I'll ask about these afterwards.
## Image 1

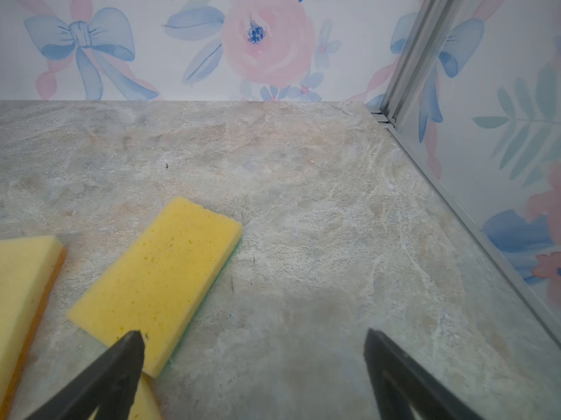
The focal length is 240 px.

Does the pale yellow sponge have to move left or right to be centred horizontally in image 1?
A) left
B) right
B
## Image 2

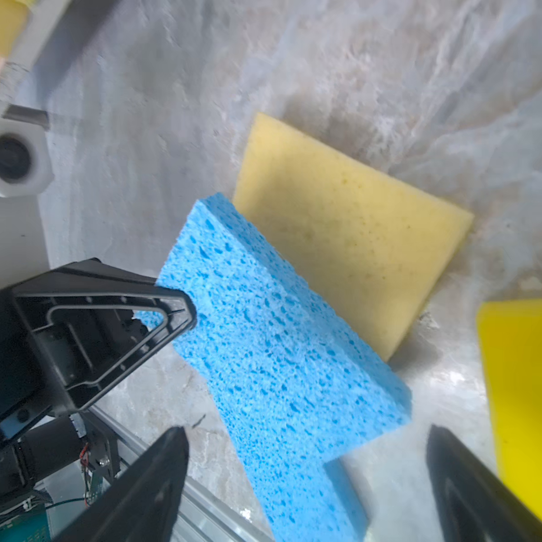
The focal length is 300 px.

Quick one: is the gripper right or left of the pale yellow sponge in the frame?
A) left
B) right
A
